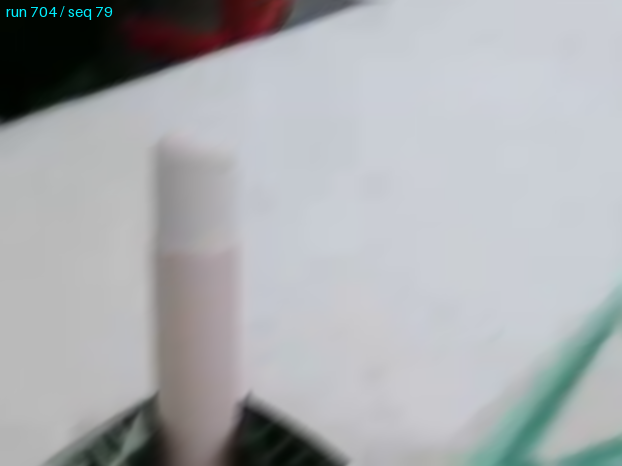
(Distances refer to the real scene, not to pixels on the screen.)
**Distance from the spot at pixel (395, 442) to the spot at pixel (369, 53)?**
Somewhere around 0.30 meters.

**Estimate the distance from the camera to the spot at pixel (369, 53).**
Depth: 0.60 meters.

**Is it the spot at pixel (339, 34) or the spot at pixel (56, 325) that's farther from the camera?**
That would be the spot at pixel (339, 34).

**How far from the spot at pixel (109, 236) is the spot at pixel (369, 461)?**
0.21 meters or so.

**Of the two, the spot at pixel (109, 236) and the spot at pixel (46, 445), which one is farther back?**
The spot at pixel (109, 236) is further away.

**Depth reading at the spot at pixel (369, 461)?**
The camera is 0.41 meters from the spot at pixel (369, 461).

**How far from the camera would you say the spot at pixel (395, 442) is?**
It's roughly 0.42 meters from the lens.

